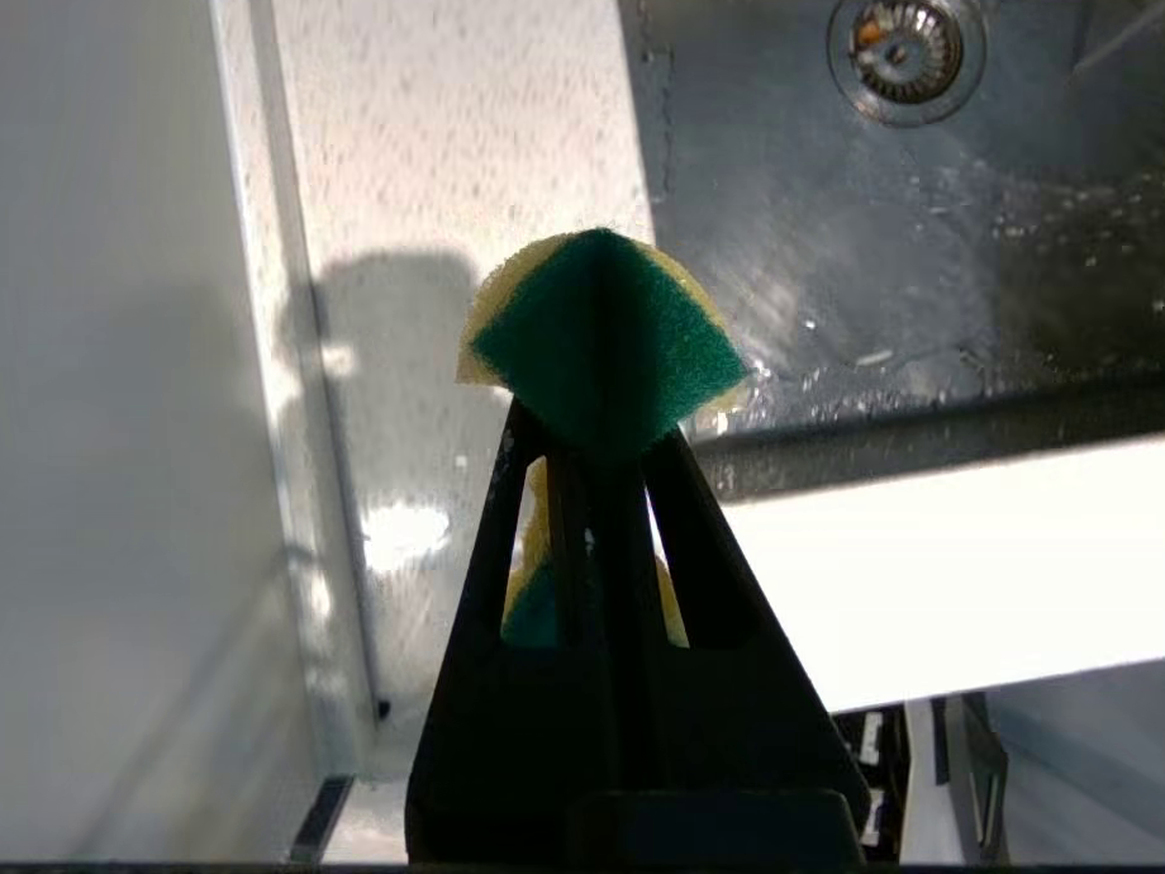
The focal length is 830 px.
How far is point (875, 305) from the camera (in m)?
0.598
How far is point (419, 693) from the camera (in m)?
0.368
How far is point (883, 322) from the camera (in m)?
0.595
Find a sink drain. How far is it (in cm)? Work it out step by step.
Location: (904, 27)
Edges: (828, 47), (984, 47)
Span in pixels = 984 - 828 = 156 px
Real span ≈ 11.7 cm
Depth = focal length × real span / span in pixels = 830 × 11.7 / 156 = 62.2 cm
